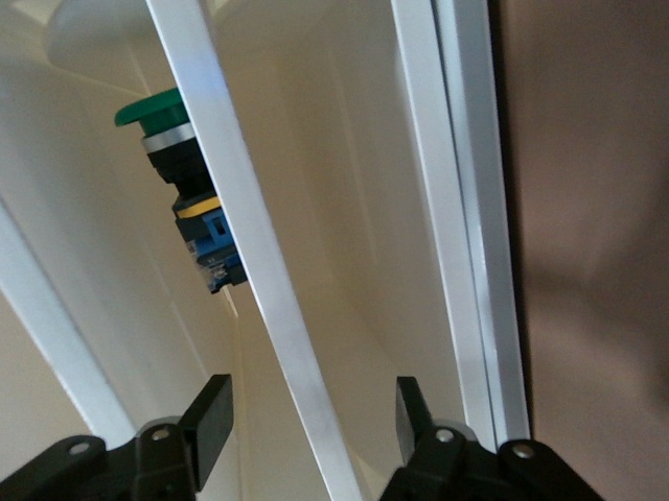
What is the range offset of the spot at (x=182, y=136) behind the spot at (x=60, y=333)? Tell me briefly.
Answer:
The spot at (x=182, y=136) is farther from the camera than the spot at (x=60, y=333) by 25 millimeters.
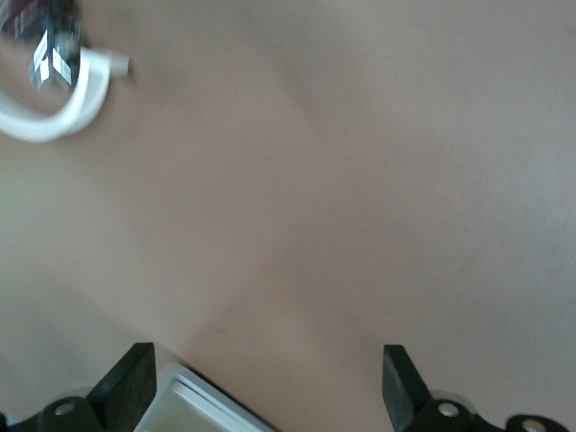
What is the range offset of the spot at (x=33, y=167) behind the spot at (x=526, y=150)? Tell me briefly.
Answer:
The spot at (x=33, y=167) is farther from the camera than the spot at (x=526, y=150) by 137 millimeters.
